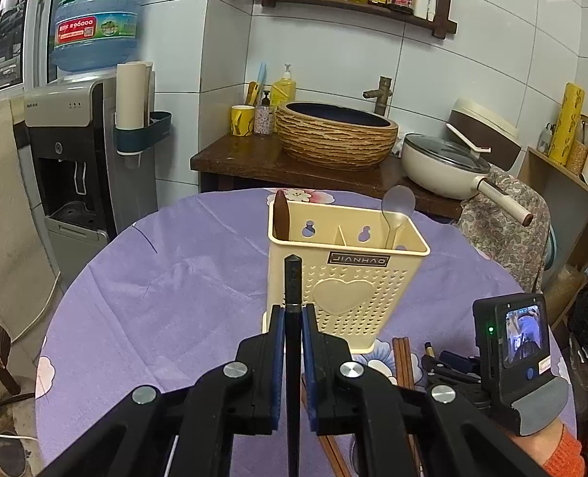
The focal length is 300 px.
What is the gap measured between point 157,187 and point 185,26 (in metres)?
0.542

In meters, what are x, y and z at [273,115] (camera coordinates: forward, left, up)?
(1.001, 0.074, 0.442)

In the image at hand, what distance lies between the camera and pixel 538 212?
70.1 cm

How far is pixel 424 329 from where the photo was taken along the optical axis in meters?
0.358

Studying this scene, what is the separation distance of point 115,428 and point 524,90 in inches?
58.23

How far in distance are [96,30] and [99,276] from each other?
617mm

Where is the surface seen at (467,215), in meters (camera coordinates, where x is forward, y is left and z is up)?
(0.756, -0.504, 0.068)

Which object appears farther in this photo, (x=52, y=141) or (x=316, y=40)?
(x=316, y=40)

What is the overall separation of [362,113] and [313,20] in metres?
0.425

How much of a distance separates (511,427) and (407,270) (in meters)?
0.167

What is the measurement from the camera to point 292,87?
1.022m

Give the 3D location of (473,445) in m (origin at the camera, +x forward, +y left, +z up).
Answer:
(0.047, -0.042, -0.049)

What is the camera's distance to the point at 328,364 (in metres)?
0.081

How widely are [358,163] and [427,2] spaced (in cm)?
70.2

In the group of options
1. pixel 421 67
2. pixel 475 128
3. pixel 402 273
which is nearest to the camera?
pixel 402 273

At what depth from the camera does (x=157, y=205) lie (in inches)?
38.61

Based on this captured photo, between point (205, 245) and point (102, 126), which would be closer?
point (205, 245)

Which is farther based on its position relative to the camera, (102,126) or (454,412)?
(102,126)

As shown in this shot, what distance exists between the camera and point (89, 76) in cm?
54.2

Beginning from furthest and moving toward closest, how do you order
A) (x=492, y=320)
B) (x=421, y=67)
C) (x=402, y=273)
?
(x=421, y=67) > (x=402, y=273) > (x=492, y=320)

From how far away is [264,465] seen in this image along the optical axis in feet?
0.672

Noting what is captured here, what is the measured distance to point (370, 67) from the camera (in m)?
0.976

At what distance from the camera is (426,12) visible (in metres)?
0.748
